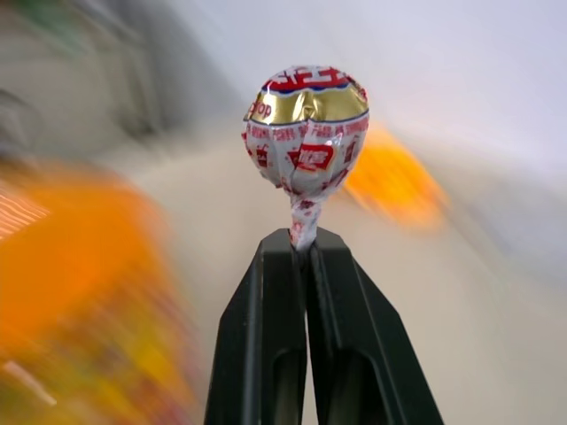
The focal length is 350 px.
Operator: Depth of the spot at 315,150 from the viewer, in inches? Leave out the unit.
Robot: 3.0
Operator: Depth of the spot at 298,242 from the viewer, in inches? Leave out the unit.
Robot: 3.3
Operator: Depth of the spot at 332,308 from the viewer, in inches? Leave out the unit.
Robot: 2.5
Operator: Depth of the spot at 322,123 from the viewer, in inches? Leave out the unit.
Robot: 2.9
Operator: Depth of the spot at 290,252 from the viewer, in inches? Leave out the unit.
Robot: 3.1
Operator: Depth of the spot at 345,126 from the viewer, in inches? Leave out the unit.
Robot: 3.0
